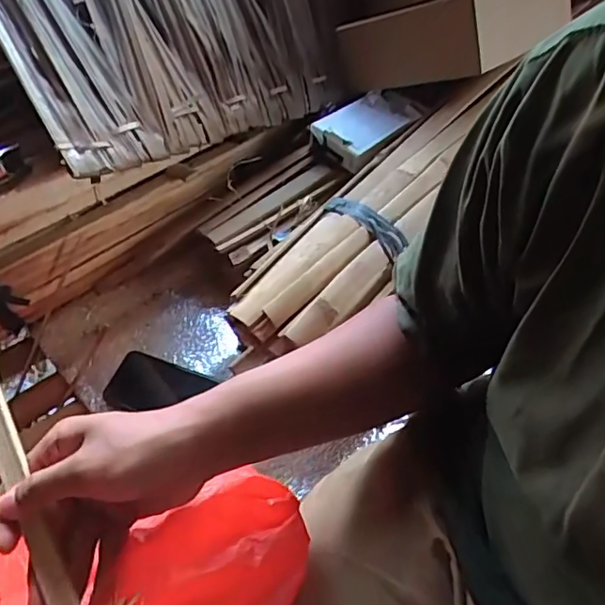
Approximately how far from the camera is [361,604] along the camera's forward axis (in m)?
0.41

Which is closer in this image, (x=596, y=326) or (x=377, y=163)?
(x=596, y=326)

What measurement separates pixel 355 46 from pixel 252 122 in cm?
21.6

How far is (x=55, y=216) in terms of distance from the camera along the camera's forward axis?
29.05 inches

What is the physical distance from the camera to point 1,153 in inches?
25.69

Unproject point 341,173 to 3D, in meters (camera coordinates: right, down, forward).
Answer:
(0.058, -0.192, 0.827)

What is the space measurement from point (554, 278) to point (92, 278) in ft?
2.16

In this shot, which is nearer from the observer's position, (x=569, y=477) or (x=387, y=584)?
(x=569, y=477)

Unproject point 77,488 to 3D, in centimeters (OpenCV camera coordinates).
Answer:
(-13.3, 10.9, 32.8)

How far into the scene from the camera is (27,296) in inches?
28.75

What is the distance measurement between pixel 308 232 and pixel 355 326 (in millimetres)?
249

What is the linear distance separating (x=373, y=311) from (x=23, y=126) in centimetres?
58.7

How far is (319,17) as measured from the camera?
84.0 cm

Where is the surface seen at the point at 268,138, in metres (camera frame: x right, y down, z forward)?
(-0.053, -0.254, 0.861)

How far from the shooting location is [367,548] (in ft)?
1.42

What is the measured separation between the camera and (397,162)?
0.74m

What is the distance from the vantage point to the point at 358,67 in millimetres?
893

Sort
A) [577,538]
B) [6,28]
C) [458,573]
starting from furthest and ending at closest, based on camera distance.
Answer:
[6,28], [458,573], [577,538]

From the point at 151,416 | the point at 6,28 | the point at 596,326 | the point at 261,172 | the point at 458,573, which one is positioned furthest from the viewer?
the point at 261,172

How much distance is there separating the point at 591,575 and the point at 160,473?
0.824 feet

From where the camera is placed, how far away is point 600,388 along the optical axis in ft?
0.88

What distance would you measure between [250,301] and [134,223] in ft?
0.89

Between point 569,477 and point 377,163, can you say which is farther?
point 377,163
